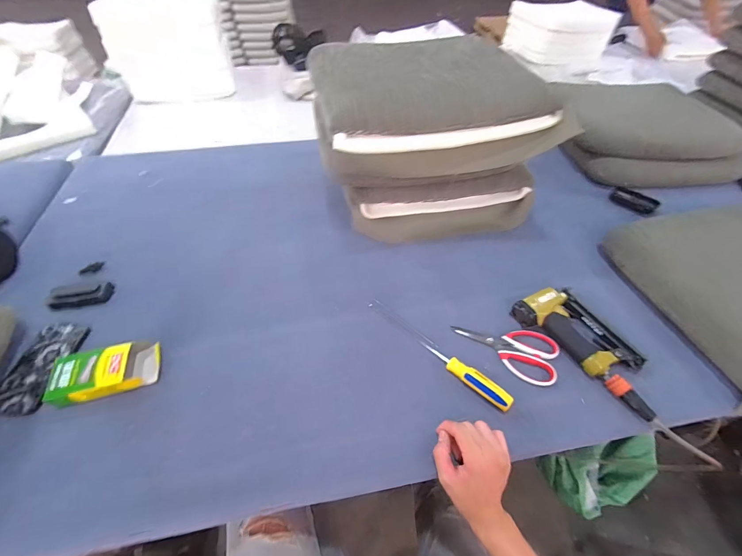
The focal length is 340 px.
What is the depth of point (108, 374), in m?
0.52
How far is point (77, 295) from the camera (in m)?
0.64
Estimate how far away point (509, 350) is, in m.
0.59
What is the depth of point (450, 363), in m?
0.57
